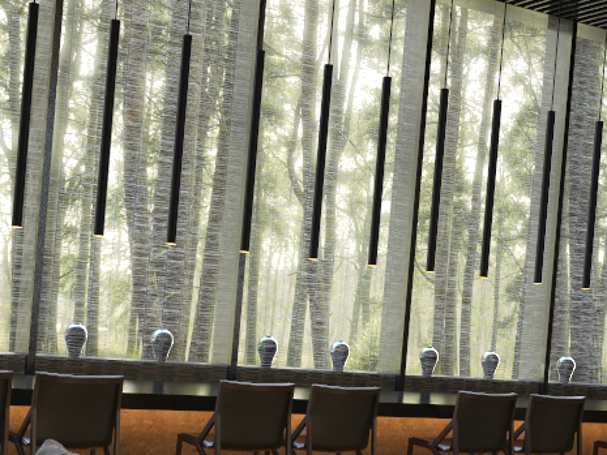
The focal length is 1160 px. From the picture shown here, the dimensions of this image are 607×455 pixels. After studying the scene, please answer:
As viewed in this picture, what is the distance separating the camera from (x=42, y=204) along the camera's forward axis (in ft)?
25.7

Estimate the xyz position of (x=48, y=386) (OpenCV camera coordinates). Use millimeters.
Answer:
(-1281, 803, 5811)

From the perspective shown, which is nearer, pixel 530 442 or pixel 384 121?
pixel 530 442

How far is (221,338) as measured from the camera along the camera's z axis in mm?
8501

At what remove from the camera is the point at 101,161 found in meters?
6.82

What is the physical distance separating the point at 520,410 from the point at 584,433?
1.00 m

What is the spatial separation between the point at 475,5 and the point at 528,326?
276 cm

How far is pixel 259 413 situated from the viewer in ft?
20.9

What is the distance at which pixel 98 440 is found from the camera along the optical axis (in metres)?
5.97

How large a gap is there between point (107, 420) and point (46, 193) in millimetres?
2335

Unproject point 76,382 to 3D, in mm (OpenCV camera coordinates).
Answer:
(-1145, 785, 5817)

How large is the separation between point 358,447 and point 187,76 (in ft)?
8.05

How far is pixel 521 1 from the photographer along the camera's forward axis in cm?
968

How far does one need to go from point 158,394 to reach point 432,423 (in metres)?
2.20

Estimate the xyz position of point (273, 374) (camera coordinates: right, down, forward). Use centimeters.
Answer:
(-23, 112, 870)

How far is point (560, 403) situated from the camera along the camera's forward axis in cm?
735

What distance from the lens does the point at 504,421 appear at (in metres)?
7.23

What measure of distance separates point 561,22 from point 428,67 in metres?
1.56

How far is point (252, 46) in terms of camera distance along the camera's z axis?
8696 mm
